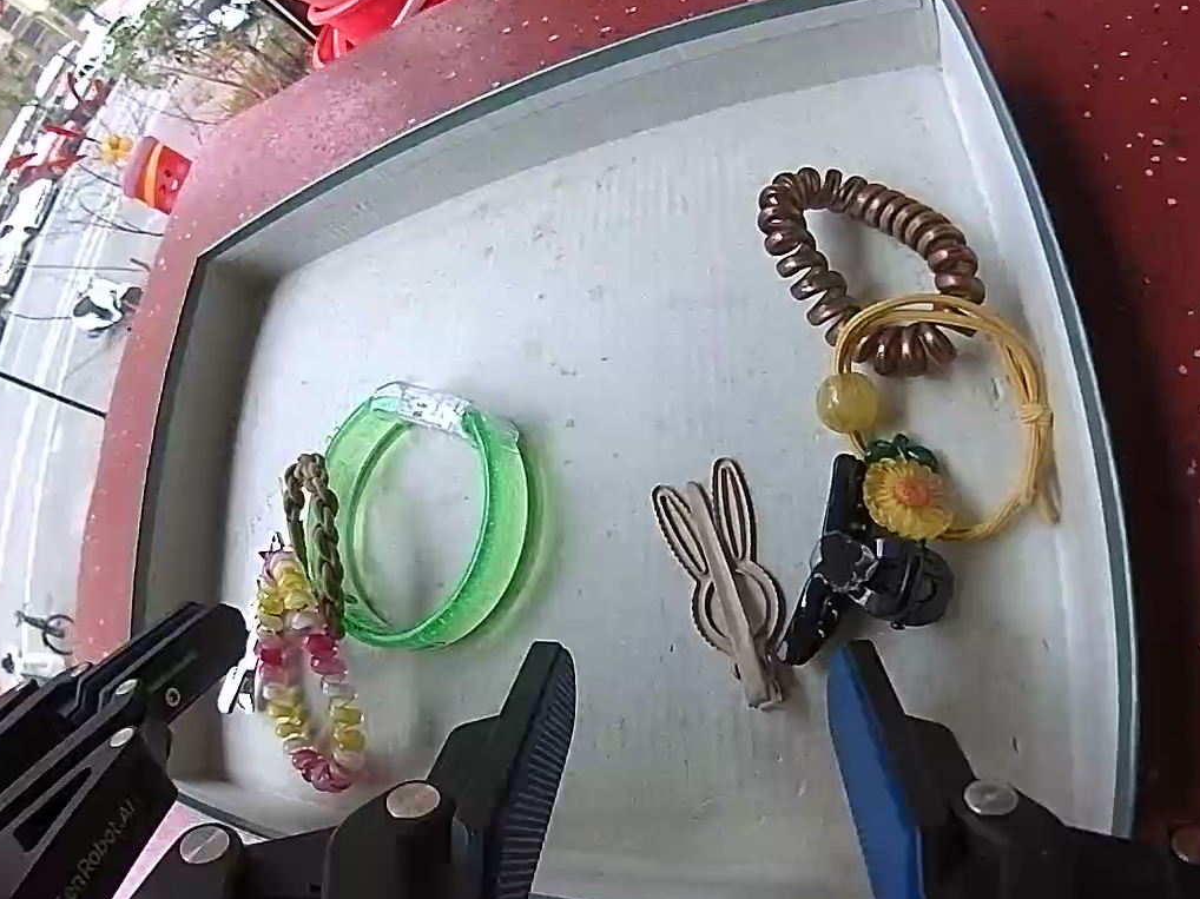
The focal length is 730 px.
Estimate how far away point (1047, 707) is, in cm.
13.0
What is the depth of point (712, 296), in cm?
18.1
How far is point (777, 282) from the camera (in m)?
0.175
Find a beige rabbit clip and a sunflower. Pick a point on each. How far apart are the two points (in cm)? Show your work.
Beige rabbit clip: at (706, 529), depth ≈ 16.3 cm
Sunflower: at (903, 491), depth ≈ 13.8 cm
Gap across the image ≈ 3.9 cm
Depth gap = 16.3 − 13.8 = 2.5 cm
Distance = √(gap across the image² + depth gap²) = √(3.9² + 2.5²) = 4.6 cm
